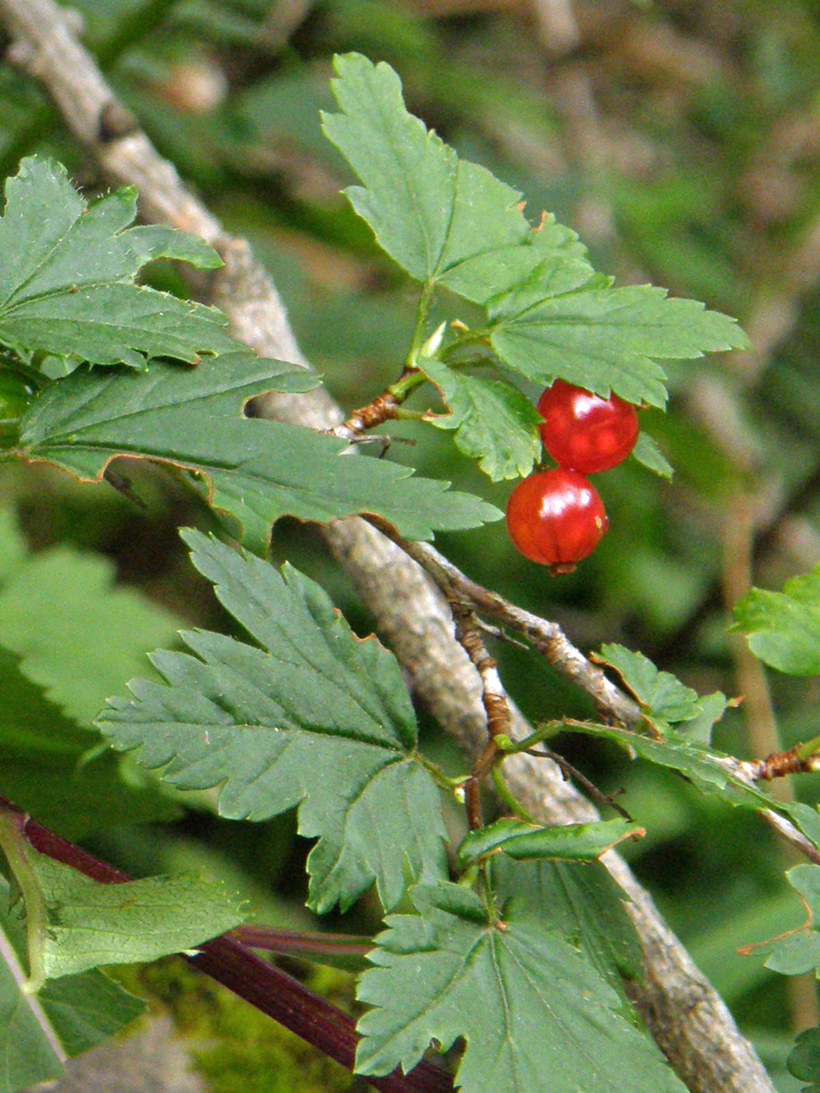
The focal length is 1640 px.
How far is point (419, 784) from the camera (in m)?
0.12
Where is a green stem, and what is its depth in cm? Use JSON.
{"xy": [420, 324], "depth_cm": 13.7}
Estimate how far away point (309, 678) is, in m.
0.12
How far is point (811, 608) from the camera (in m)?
0.14
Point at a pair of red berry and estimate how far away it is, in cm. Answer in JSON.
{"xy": [567, 489], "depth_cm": 14.0}
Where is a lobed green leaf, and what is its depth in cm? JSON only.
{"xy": [232, 447], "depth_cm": 12.6}
